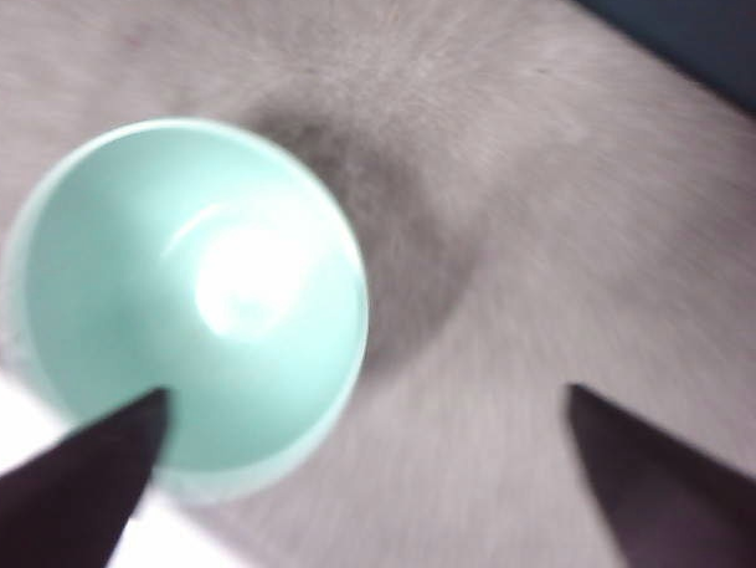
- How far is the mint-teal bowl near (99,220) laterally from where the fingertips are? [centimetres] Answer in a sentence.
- Taken left-right from the claw, the mint-teal bowl near (99,220) is located 9.4cm left.
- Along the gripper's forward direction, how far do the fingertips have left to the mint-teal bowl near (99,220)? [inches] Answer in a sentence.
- For the fingertips to be even with the mint-teal bowl near (99,220), the arm must advance 3.3in.
